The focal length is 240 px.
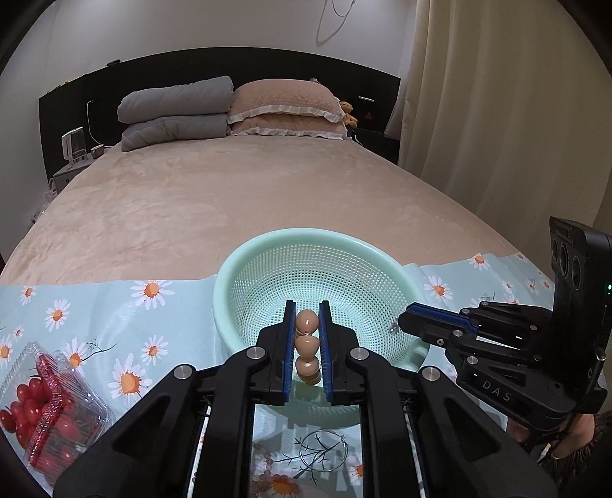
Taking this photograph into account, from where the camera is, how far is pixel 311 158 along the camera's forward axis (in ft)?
2.739

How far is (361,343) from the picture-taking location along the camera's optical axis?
253 mm

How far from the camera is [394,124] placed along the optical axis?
163.6 centimetres

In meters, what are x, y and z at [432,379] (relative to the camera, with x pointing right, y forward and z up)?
(0.042, 0.061, -0.043)

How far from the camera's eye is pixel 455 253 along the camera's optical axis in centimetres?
43.0

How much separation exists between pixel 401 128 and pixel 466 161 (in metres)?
0.688

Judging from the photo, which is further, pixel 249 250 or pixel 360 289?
pixel 360 289

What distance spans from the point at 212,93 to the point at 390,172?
3.071 ft

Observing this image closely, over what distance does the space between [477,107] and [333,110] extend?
34.17 inches

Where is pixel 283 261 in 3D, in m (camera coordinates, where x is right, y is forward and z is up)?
(-0.028, 0.289, -0.015)

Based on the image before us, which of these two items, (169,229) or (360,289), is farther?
(169,229)

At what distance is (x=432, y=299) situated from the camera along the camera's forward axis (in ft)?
1.020

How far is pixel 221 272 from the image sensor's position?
0.206m

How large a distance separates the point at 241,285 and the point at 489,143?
1383 mm

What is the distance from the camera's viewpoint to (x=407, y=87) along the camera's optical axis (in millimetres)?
1296

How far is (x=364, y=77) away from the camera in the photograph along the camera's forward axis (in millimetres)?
1454

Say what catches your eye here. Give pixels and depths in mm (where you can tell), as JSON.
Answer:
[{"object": "green basket", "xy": [245, 264], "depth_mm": 237}, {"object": "daisy-print cloth", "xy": [96, 307]}, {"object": "bed", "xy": [230, 192], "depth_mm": 519}]

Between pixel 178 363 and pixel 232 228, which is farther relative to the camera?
pixel 232 228
